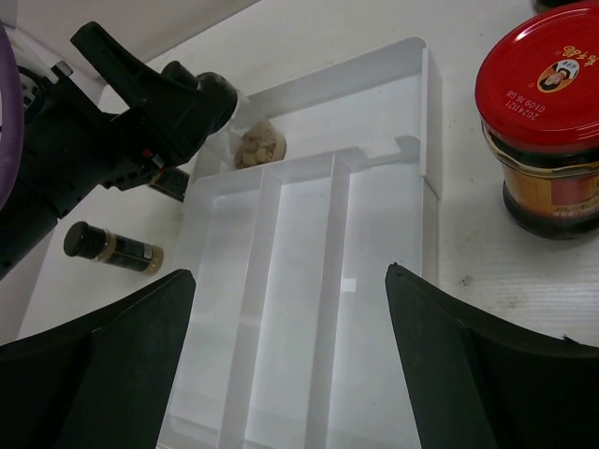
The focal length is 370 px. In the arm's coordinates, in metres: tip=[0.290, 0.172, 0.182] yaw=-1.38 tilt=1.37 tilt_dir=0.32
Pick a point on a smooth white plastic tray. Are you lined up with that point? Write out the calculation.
Smooth white plastic tray: at (290, 365)
Going straight down, the gripper lands at: (417, 333)
Error right in the picture ≈ -0.113 m
Error up in the picture ≈ -0.015 m
Picture right, in the arm's axes = (cos(yaw), sin(yaw)) = (cos(-1.38), sin(-1.38)) = (0.190, -0.982)
Picture up, in the arm's axes = (-sin(yaw), cos(yaw)) = (0.982, 0.190)
Move = error right * picture right + error up * picture up = -0.113 * (0.190, -0.982) + (-0.015) * (0.982, 0.190) = (-0.036, 0.108) m
New position = tip + move = (0.290, 0.172) + (-0.036, 0.108) = (0.254, 0.280) m
Length of the move = sqrt((-0.036)^2 + 0.108^2) = 0.114 m
Lined up (within 0.02 m)? 0.114 >= 0.02, so no
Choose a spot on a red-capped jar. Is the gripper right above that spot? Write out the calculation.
Red-capped jar: at (537, 83)
Going straight down, the gripper lands at: (417, 333)
Error right in the picture ≈ 0.105 m
Error up in the picture ≈ 0.067 m
Picture right, in the arm's axes = (cos(yaw), sin(yaw)) = (cos(-1.38), sin(-1.38)) = (0.190, -0.982)
Picture up, in the arm's axes = (-sin(yaw), cos(yaw)) = (0.982, 0.190)
Move = error right * picture right + error up * picture up = 0.105 * (0.190, -0.982) + 0.067 * (0.982, 0.190) = (0.086, -0.090) m
New position = tip + move = (0.290, 0.172) + (0.086, -0.090) = (0.376, 0.082) m
Length of the move = sqrt(0.086^2 + (-0.090)^2) = 0.124 m
Lined up (within 0.02 m)? 0.124 >= 0.02, so no
